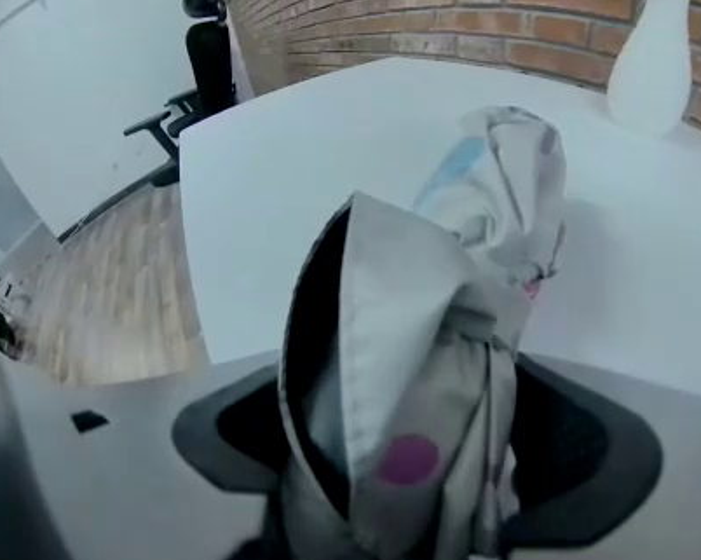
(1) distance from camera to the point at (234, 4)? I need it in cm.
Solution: approx. 138.3 cm
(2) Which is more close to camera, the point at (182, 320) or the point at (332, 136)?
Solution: the point at (332, 136)
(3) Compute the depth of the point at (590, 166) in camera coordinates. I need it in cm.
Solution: approx. 15.5 cm
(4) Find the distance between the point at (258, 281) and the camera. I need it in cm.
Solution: approx. 17.6 cm
